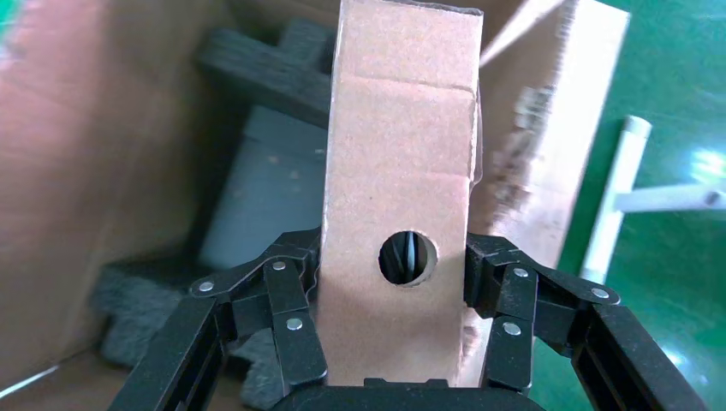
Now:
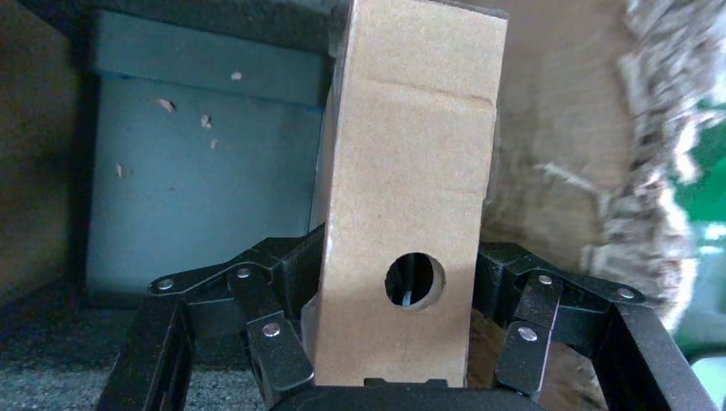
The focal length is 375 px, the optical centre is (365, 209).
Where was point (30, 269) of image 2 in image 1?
[175, 239]
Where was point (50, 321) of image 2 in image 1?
[176, 273]
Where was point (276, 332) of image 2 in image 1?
on the gripper
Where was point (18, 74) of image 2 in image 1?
[206, 133]
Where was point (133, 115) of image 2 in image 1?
[254, 162]
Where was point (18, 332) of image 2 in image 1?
[163, 273]
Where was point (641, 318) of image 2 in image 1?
on the gripper
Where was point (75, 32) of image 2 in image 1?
[238, 113]
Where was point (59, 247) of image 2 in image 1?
[191, 231]
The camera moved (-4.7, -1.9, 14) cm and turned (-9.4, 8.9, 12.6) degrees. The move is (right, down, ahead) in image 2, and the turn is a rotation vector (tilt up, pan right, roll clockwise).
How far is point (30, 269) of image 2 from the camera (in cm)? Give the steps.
Match in image 1: (175, 239)
Lens distortion: small
With the camera's turn undone = (175, 239) rotated by (9.4, -8.9, -12.6) degrees = (103, 229)
Parallax in x = 103 - 30 = 73 px
Pixels from centre = 103 - 365 = -262 px
Depth = (focal length * move right - pixels from centre * move ahead) / parallax = (375 * (-4.7) - (-262) * 14) / 73 = (-1762.5 - (-3668)) / 73 = 1905.5 / 73 = 26.1 cm
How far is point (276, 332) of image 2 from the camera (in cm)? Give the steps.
Match in image 1: it moves with the camera, so can't triangulate
Depth by eye: about 8.4 cm
